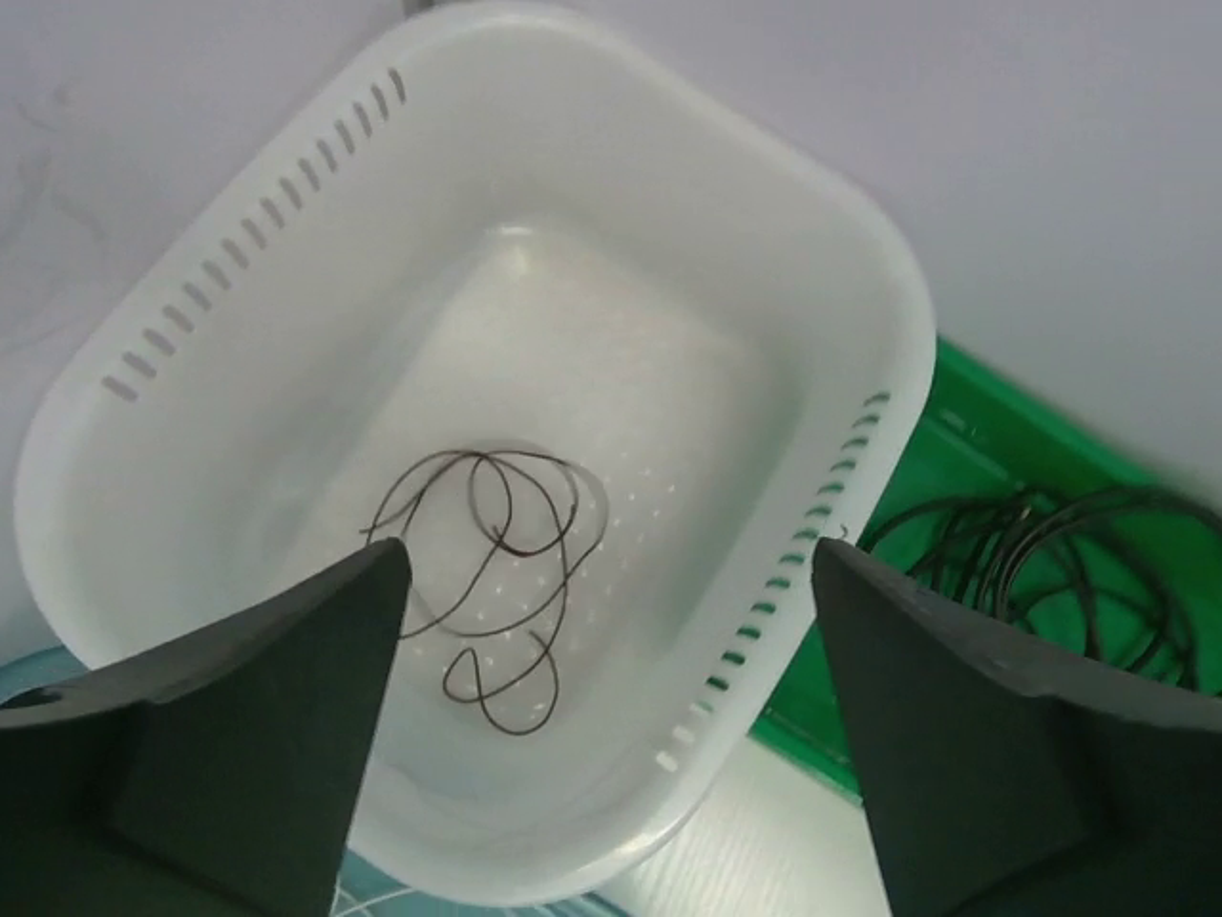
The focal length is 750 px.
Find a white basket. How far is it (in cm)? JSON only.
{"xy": [251, 323], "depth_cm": 34.3}
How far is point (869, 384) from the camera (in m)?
0.33
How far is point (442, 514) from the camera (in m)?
0.44
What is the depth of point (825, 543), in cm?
14.3
